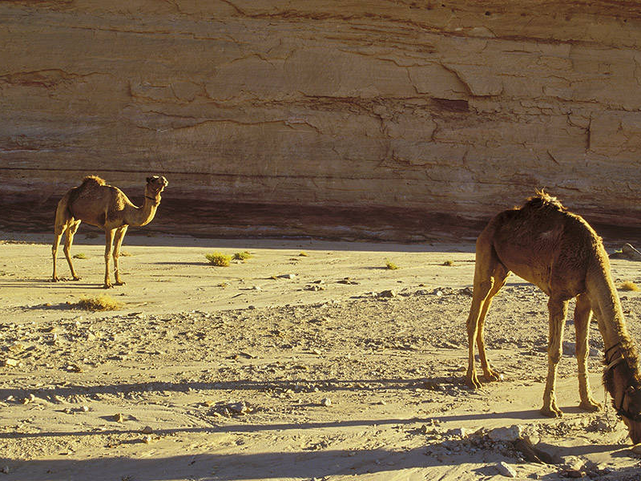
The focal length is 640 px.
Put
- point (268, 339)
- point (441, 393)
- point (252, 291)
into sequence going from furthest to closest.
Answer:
point (252, 291) → point (268, 339) → point (441, 393)

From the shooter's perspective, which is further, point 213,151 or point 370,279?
point 213,151

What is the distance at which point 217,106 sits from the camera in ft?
68.5

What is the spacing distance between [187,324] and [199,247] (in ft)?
29.8

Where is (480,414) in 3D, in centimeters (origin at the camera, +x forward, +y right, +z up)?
(584, 146, -159)

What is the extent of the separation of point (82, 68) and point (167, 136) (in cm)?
340

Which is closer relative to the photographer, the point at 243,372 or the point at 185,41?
the point at 243,372

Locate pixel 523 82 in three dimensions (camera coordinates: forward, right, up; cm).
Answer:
(2221, 707, 551)

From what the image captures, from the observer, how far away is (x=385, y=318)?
936 cm

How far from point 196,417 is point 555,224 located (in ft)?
12.2

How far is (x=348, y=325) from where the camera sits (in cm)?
885

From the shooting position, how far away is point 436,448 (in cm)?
509

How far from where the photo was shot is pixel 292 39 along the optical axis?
839 inches

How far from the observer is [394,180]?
21.7 metres

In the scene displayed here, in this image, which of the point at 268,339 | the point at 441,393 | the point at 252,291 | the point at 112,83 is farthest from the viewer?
the point at 112,83

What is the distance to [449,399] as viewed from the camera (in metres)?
6.21

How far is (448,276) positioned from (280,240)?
24.3 feet

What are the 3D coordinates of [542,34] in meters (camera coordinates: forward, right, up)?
(22.40, 7.77, 7.21)

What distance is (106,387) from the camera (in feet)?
20.0

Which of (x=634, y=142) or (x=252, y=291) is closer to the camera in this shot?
(x=252, y=291)

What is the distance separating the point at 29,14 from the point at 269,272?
13.4 m

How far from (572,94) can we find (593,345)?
1646 cm

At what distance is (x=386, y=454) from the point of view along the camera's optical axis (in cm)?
498
